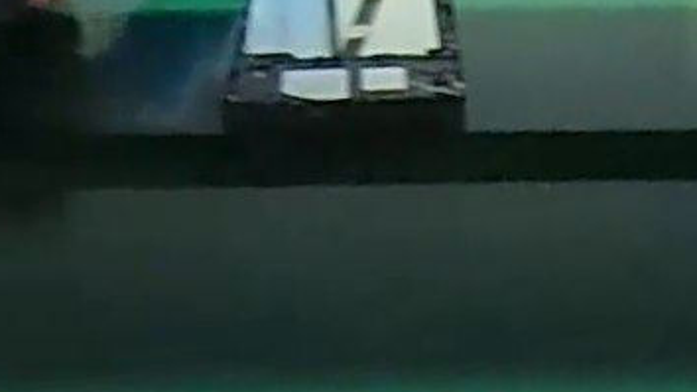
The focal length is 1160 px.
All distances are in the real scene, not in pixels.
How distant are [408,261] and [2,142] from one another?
0.35 meters

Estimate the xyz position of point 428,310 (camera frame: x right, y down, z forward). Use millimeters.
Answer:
(47, 68, 686)

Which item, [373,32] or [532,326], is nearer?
[532,326]

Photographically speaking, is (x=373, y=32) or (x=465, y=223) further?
(x=373, y=32)

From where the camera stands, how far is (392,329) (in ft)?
2.25

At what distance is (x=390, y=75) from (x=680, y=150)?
202 mm

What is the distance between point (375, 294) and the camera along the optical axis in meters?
0.69

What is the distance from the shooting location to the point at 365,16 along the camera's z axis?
2.737 ft

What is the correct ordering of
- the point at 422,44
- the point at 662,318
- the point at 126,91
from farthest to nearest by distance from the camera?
1. the point at 126,91
2. the point at 422,44
3. the point at 662,318

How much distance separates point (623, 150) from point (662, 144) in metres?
0.03

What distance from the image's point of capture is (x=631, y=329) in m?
0.67

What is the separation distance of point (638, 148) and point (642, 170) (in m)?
0.01

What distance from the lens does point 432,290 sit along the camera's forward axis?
68.6 centimetres

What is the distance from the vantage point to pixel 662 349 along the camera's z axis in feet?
2.18

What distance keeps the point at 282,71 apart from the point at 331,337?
0.599 ft

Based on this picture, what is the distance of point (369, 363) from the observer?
0.69 m

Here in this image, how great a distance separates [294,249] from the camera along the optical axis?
2.251 feet

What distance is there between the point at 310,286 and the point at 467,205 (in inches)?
4.10

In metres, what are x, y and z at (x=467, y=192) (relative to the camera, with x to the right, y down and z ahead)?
(0.071, -0.002, 0.684)

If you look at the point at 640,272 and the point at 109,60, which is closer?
the point at 640,272

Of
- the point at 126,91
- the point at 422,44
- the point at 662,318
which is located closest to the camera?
the point at 662,318

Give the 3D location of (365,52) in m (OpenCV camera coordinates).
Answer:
(0.012, -0.099, 0.797)

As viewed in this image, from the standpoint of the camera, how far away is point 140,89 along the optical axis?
104.1 centimetres
